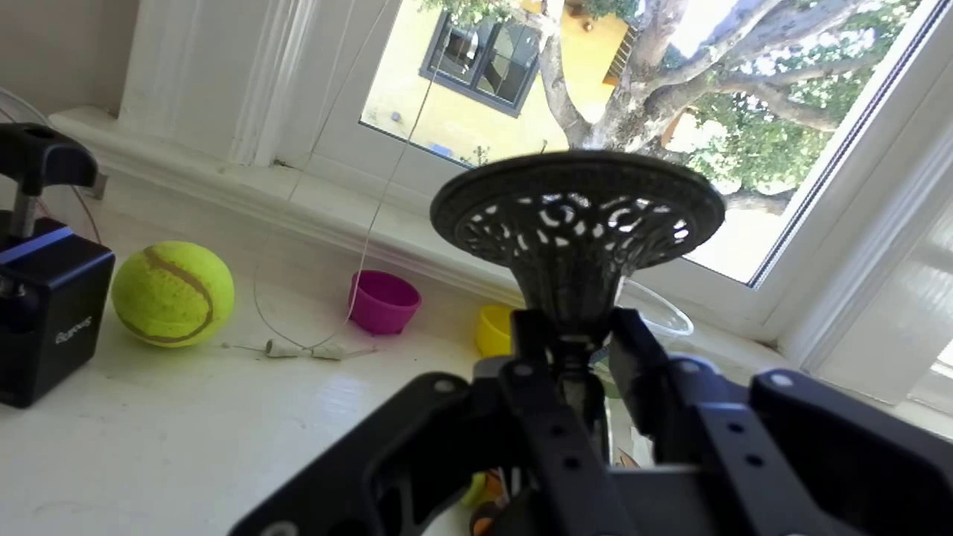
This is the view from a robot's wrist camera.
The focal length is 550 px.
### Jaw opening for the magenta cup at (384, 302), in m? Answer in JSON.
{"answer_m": 0.059}

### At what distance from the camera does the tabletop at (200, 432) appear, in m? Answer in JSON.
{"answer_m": 0.284}

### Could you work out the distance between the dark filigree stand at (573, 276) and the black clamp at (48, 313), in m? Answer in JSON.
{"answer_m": 0.232}

